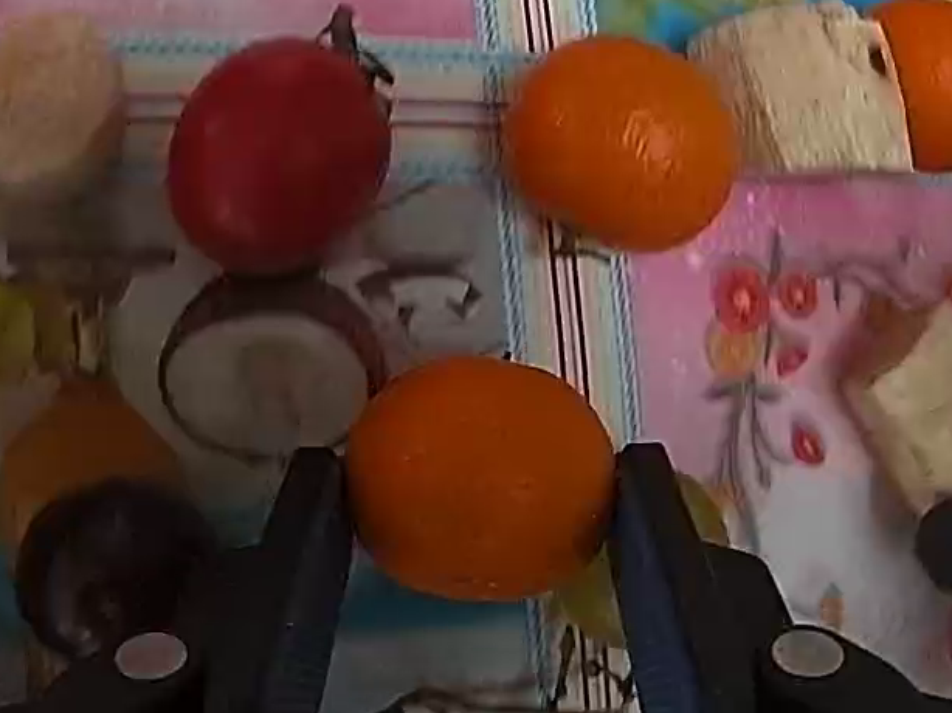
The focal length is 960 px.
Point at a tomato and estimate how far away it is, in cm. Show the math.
Position in the image: (286, 143)
Edges: (171, 201), (386, 113)
Apparent size = sqrt((386 - 171)**2 + (201 - 113)**2) = 232 px
True size ~ 3.2 cm
Distance = focal length * true size / apparent size = 960 * 3.2 / 232 = 13.2 cm
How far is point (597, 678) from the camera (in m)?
0.142
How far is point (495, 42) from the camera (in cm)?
16.3
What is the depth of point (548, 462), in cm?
11.0
